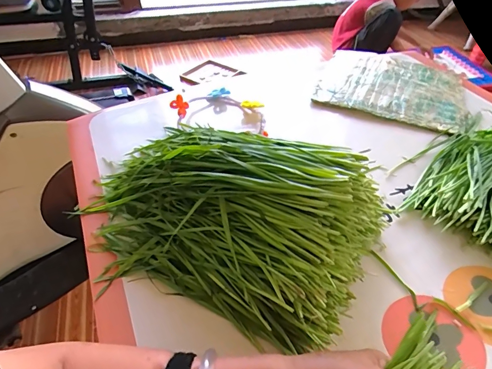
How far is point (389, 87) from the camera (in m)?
0.71
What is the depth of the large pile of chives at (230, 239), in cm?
39.5
